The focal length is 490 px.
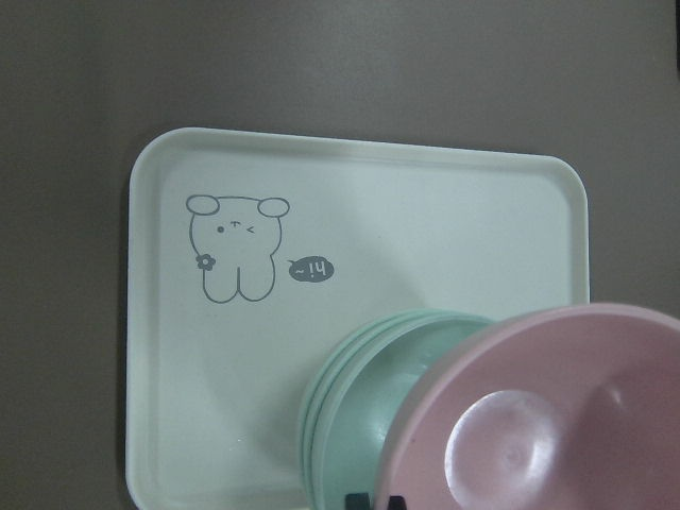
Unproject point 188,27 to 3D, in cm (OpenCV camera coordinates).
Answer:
(-8.9, -13.5, 28.8)

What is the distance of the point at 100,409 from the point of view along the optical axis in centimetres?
26.6

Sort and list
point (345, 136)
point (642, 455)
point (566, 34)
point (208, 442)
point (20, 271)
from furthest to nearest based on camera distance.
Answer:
point (566, 34) > point (345, 136) > point (208, 442) > point (20, 271) > point (642, 455)

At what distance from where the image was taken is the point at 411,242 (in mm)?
326

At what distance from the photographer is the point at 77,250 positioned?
10.44 inches

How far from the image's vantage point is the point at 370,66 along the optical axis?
323mm

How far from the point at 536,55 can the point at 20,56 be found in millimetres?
333

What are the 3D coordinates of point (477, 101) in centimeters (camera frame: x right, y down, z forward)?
(9.6, -11.0, 34.7)

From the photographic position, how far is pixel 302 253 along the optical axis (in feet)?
0.994

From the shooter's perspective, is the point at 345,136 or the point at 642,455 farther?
the point at 345,136

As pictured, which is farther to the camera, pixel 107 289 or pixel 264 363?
pixel 264 363

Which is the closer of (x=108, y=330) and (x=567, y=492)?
(x=567, y=492)

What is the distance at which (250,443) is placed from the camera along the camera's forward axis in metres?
0.289

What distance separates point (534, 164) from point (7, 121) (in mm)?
329

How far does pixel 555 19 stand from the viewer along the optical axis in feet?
1.217

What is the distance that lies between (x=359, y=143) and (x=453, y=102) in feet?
0.262

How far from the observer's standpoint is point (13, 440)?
0.253 meters

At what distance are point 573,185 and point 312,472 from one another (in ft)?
0.907

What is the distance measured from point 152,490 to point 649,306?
37.8 centimetres

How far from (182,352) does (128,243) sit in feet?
0.221

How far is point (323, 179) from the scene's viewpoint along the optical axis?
0.309 meters

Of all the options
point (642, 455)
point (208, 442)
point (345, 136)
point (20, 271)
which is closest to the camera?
point (642, 455)

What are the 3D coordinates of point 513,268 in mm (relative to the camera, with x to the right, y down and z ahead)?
(123, 7, 350)
